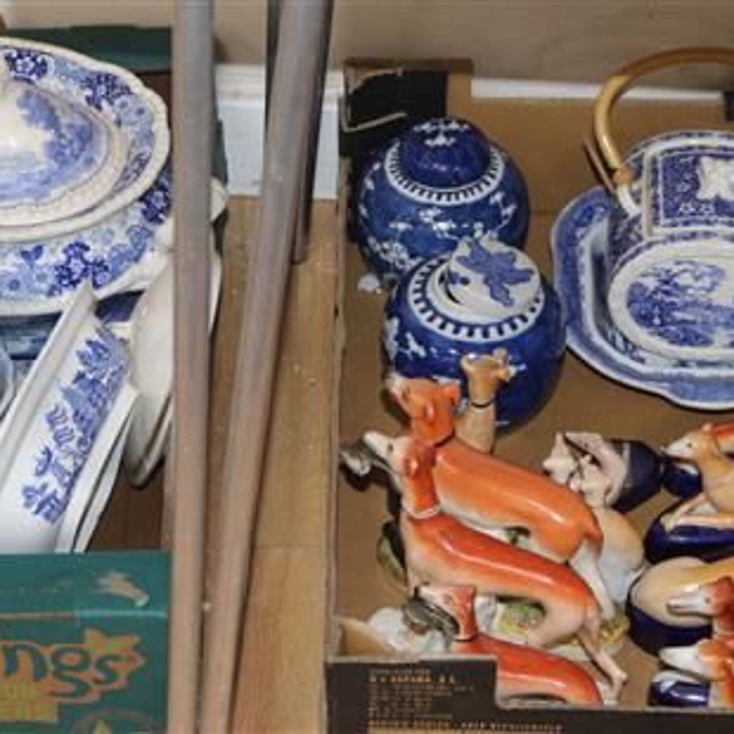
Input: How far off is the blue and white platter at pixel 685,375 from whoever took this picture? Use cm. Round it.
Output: Maybe 215 centimetres.
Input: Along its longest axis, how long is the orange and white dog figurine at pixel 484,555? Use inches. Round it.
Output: I'd guess 9 inches.
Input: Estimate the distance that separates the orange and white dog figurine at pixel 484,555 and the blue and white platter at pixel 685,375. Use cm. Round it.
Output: Best guess: 26 centimetres.
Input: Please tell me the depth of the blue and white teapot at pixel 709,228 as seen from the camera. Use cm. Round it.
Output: Roughly 213 centimetres from the viewpoint.
